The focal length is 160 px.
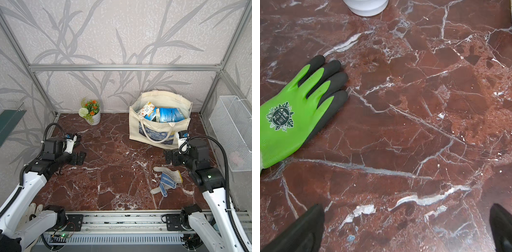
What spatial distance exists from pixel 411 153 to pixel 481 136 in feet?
0.394

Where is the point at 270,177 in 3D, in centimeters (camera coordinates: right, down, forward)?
(-17.2, 7.3, 27.8)

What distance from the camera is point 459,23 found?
315 mm

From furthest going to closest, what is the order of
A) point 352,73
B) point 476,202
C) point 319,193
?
point 352,73
point 319,193
point 476,202

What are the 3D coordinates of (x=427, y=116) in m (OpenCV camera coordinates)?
(0.073, -0.015, 0.273)

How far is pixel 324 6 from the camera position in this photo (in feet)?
1.184

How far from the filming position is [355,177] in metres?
0.262

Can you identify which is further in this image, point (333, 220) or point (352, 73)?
point (352, 73)

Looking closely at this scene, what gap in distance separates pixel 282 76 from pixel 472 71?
351 mm

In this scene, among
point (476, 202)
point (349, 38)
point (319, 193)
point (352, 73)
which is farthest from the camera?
point (349, 38)

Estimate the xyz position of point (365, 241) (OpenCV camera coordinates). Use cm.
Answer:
(-2.5, 15.0, 23.8)

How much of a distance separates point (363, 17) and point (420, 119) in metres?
0.240

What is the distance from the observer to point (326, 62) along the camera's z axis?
1.058ft

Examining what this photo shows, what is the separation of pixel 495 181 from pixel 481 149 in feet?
0.162

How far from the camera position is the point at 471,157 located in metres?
0.248

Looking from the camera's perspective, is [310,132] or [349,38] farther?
[349,38]

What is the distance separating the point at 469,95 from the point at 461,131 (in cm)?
6.6

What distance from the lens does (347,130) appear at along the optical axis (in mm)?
283

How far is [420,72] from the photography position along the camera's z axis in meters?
0.296

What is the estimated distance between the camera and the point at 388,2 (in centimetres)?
34.7

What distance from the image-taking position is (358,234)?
9.52 inches

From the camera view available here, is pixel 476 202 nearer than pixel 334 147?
Yes

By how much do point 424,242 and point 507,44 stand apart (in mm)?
365
